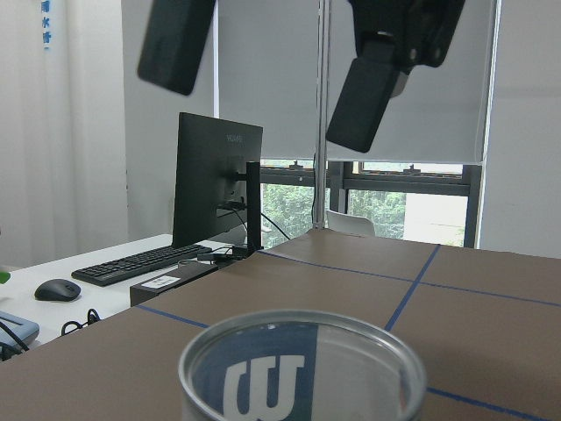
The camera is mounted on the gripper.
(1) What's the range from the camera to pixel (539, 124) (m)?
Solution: Around 2.09 m
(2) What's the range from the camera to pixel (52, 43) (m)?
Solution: Around 2.13 m
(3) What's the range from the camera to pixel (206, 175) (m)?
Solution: Around 1.04 m
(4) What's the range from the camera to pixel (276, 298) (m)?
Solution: Around 0.74 m
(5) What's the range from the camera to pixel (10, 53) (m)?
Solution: Around 2.28 m
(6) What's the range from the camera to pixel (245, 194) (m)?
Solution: Around 1.27 m
